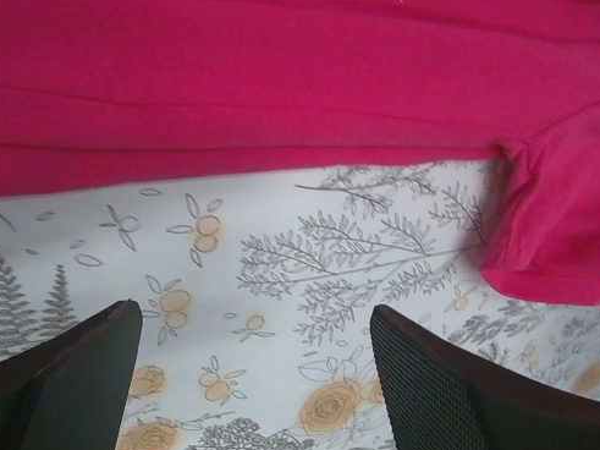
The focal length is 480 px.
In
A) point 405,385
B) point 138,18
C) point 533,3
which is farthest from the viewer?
point 533,3

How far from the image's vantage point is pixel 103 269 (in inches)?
7.05

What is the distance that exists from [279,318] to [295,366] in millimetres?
35

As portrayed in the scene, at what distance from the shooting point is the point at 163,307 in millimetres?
198

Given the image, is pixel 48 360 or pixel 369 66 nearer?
pixel 48 360

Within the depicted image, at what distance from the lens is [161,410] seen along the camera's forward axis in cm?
22.1

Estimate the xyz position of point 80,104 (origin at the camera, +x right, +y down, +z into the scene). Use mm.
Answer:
(-68, -37, 145)

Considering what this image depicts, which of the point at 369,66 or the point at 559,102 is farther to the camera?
the point at 559,102

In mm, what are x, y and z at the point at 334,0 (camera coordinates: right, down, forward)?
(11, -77, 172)

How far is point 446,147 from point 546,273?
0.113 metres

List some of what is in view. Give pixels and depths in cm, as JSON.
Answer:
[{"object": "shirt", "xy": [241, 69], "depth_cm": 16.5}]

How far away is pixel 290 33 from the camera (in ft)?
0.549

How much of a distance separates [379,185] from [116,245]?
0.118 m

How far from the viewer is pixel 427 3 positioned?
7.47 inches

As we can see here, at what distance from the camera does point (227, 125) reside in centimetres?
17.1

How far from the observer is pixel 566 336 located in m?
0.363

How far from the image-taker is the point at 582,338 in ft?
1.228

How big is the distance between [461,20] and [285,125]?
0.276 feet
